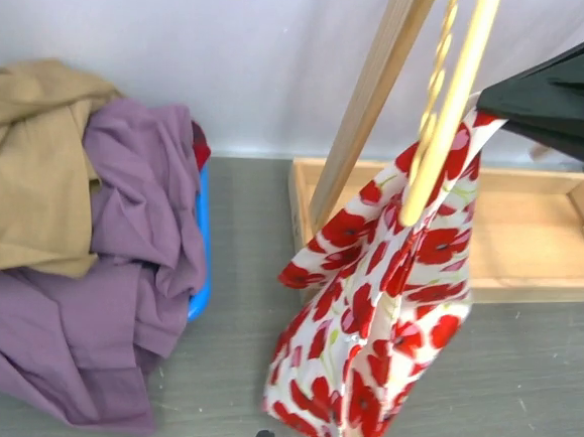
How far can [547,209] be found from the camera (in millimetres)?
666

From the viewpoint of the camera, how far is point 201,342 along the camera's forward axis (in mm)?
516

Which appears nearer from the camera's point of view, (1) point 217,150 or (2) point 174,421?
(2) point 174,421

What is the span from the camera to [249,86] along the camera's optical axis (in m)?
0.571

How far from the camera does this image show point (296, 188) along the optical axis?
577mm

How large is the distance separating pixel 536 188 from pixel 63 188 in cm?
64.3

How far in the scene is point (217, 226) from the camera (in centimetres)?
56.9

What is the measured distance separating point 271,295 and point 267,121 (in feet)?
0.822

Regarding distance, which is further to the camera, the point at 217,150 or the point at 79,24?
the point at 217,150

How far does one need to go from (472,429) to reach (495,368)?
84 millimetres

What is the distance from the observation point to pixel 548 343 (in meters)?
0.564

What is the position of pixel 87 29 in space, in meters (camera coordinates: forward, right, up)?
(0.483, -0.231, 0.213)

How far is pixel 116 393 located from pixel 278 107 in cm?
40.4

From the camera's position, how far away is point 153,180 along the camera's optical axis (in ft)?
1.432

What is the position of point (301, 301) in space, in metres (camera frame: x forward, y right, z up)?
(0.543, 0.011, -0.104)

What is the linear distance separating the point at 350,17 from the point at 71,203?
0.360m

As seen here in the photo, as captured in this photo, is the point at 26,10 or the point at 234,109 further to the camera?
the point at 234,109

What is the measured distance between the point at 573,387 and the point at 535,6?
0.470 m

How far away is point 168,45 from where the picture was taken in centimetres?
51.1

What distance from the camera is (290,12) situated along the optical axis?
48.8cm

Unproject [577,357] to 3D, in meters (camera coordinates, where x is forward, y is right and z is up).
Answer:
(0.564, 0.369, -0.181)
